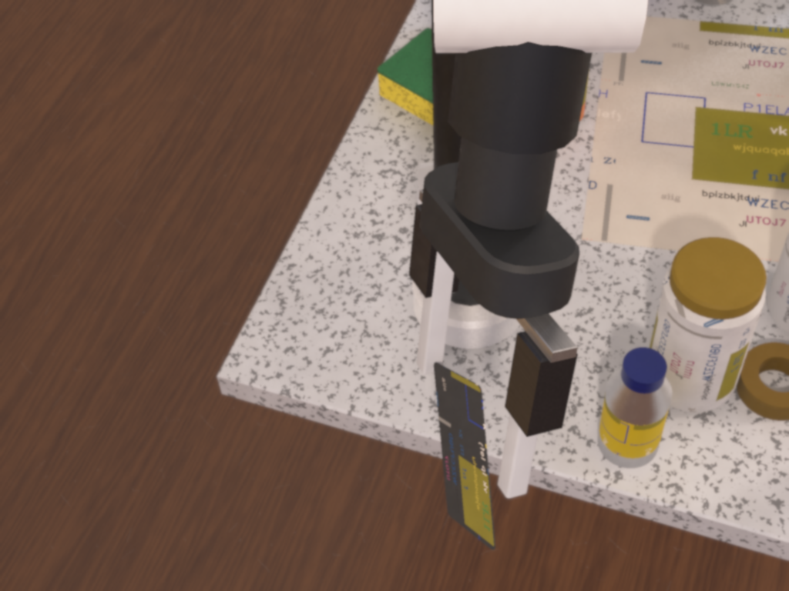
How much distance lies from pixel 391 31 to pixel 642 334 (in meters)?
1.267

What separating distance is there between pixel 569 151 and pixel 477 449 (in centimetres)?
54.9

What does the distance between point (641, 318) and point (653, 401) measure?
0.155 meters

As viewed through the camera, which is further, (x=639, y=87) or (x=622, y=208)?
(x=639, y=87)

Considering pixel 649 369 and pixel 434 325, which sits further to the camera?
pixel 649 369

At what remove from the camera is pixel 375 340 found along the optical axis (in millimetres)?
966

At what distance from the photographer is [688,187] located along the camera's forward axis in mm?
1050

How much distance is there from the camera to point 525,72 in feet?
1.483

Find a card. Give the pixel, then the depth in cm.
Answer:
(465, 453), 60.3 cm

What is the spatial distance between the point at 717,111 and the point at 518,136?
27.24 inches

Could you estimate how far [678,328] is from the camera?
839 millimetres

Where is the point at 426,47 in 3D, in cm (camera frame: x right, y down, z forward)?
(3.0, -23.3, 112.4)

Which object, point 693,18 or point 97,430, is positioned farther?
point 97,430

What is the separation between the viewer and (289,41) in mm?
2102

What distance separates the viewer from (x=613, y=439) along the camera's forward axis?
0.865 metres

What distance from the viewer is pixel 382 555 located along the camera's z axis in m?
1.509

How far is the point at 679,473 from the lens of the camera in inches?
34.73

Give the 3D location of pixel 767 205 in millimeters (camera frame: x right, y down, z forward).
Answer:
(322, -78, 1033)
